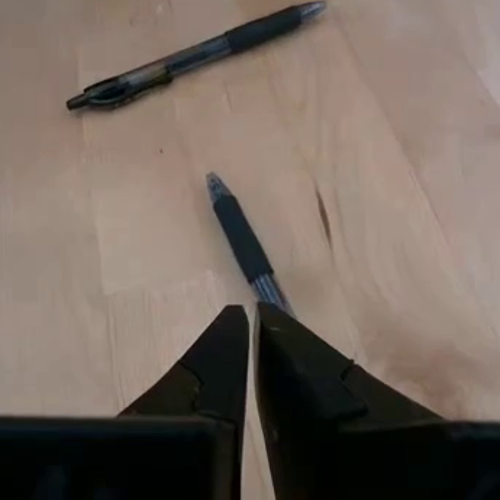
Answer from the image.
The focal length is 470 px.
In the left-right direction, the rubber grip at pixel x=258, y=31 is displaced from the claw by 1.8 cm right.
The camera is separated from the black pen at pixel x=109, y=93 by 23.8 cm.
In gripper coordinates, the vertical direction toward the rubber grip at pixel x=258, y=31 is up.
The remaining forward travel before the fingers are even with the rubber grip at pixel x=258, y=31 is 16.6 cm.
